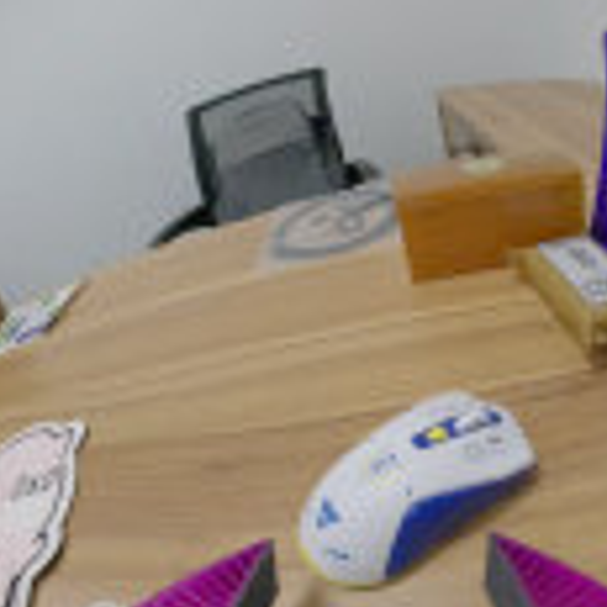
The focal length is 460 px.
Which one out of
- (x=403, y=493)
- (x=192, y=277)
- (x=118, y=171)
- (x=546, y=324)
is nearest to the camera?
(x=403, y=493)

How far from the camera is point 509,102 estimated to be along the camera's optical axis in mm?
885

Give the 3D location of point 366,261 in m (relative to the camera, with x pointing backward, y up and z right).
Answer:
(-0.428, 0.040, 0.058)

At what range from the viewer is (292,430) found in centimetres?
27.8

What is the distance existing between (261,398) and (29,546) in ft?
0.691

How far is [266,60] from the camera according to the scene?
1451 millimetres

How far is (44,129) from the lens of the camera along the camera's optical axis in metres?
1.629

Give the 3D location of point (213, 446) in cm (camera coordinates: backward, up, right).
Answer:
(-28.8, -9.1, -6.0)

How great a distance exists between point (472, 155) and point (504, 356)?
2.484 ft

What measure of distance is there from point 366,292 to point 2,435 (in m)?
0.404

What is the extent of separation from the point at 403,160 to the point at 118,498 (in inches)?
59.97

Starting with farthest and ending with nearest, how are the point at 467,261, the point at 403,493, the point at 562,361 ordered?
the point at 467,261 > the point at 562,361 > the point at 403,493

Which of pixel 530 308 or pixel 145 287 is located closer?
pixel 530 308

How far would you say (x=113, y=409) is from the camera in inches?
14.28

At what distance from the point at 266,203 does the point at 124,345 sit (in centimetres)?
75.4

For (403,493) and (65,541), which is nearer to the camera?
(403,493)

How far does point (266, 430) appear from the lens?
0.934 ft

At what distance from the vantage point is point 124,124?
1616mm

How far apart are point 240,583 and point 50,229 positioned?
215.8cm

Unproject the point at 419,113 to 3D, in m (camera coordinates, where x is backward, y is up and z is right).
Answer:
(-1.473, 0.670, 0.376)

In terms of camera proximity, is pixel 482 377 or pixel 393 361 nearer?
pixel 482 377

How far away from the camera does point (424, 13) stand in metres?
1.278

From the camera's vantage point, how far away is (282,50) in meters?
1.422
